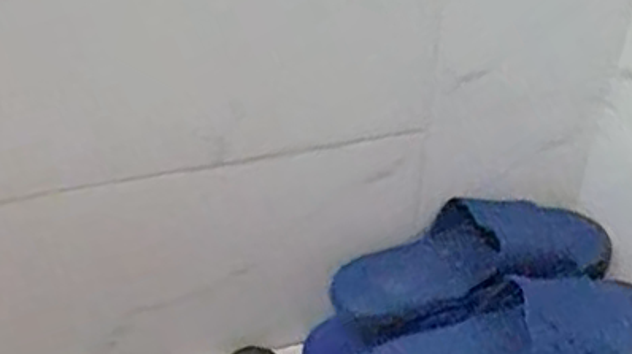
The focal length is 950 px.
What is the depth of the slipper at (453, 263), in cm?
87.8
